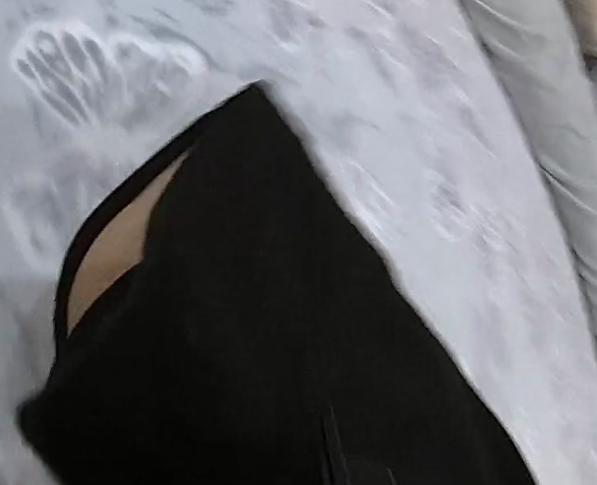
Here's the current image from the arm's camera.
Give the depth of the spot at [116, 148] relative to the camera. [cm]
=> 17
From where this photo was taken, how far away is the spot at [539, 142]? [cm]
=> 80
dist the spot at [71, 120] to the spot at [539, 142]? [cm]
=> 82
Estimate depth: the spot at [71, 120]. [cm]
=> 15
If I'm looking through this camera, how far away is the spot at [146, 145]? [cm]
=> 18
